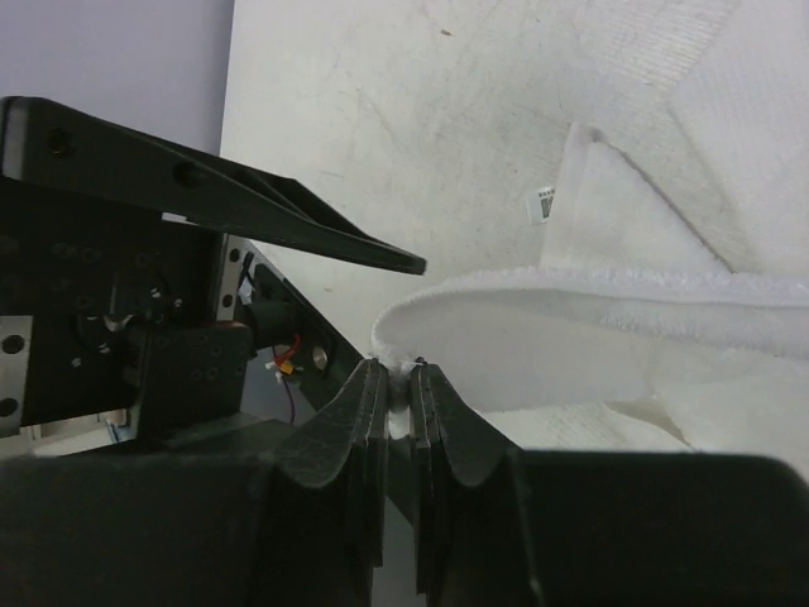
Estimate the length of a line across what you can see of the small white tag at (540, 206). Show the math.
Physical size ≈ 2.5 cm
Edge pixels: (540, 190), (540, 223)
Size in pixels = 223 - 190 = 33 px
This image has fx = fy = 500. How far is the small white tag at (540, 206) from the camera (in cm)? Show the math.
Depth = focal length * physical size / size in pixels = 500 * 2.5 / 33 = 37.9 cm
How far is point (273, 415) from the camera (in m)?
0.78
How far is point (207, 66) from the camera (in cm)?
71.1
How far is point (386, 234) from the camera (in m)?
0.52
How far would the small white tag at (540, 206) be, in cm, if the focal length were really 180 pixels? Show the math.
Depth = focal length * physical size / size in pixels = 180 * 2.5 / 33 = 13.6 cm
